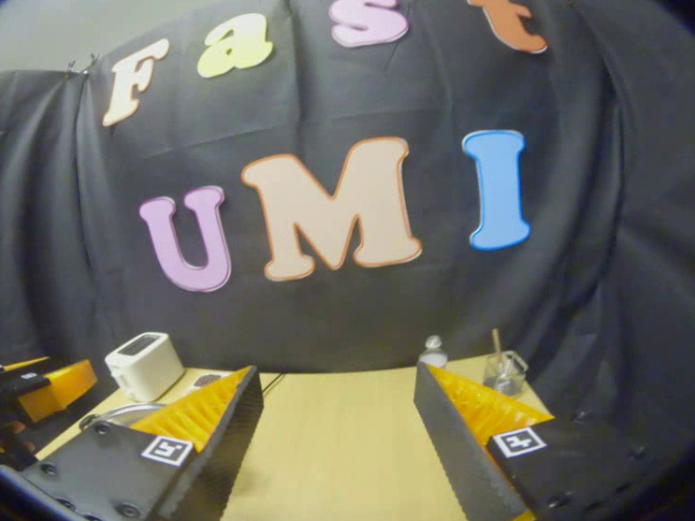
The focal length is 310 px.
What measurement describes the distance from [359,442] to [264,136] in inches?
31.25

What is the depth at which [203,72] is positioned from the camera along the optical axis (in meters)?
0.588

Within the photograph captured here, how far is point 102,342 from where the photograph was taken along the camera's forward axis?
0.757 meters

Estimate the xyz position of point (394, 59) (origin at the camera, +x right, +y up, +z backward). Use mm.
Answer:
(119, 538, -555)

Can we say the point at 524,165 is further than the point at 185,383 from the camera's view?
No

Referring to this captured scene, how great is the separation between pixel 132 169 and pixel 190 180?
0.232m

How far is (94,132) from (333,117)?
828 millimetres

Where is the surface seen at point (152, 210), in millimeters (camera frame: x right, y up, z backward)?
(-537, 152, -693)

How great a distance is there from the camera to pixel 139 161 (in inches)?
26.04

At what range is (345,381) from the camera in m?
0.750

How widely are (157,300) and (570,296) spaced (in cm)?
120.6

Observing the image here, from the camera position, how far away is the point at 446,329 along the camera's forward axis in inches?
28.57

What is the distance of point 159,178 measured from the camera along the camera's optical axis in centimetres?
67.1

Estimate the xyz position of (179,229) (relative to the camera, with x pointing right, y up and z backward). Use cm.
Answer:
(-44.7, 9.0, -70.3)

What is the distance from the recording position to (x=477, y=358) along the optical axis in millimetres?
746

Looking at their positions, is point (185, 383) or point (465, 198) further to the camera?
point (185, 383)

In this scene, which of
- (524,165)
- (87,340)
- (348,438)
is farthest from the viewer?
(87,340)

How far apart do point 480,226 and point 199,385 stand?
2.913 feet

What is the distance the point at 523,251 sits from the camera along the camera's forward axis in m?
0.655

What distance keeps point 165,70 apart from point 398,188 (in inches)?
31.18

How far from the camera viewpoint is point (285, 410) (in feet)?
2.093

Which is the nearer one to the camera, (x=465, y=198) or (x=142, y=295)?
(x=465, y=198)

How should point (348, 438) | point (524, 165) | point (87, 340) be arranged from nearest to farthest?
point (348, 438) → point (524, 165) → point (87, 340)
